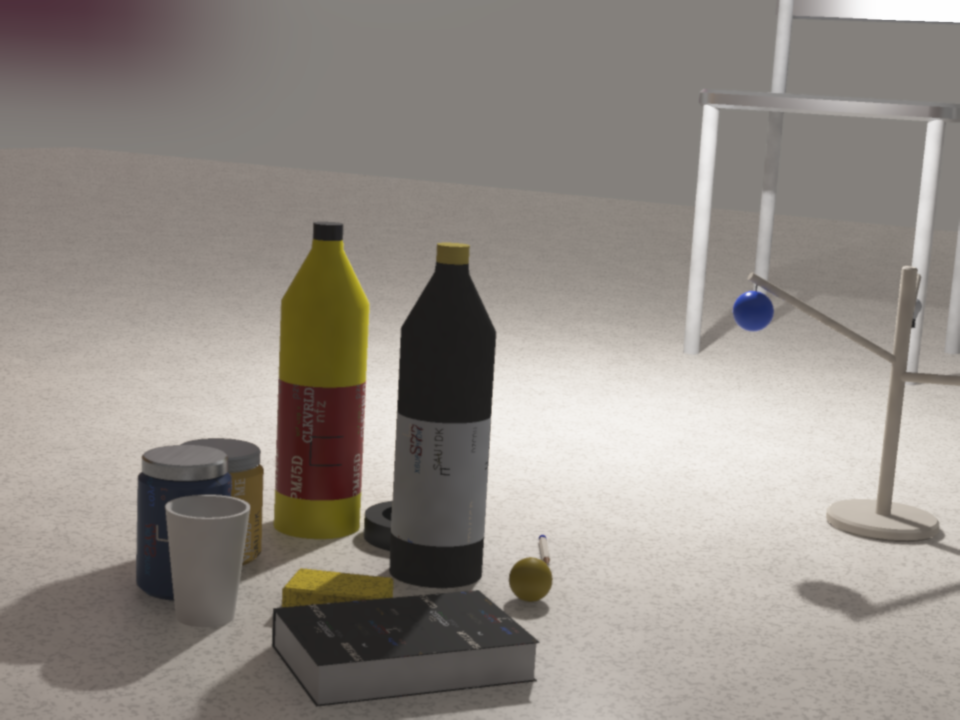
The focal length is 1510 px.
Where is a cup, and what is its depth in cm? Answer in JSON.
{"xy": [206, 556], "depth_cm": 123.8}
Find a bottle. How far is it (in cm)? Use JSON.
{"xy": [321, 394], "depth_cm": 147.9}
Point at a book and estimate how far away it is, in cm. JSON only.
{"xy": [402, 646], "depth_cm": 115.3}
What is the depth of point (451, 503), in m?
1.370
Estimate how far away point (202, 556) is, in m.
1.238
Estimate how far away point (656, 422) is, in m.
2.113
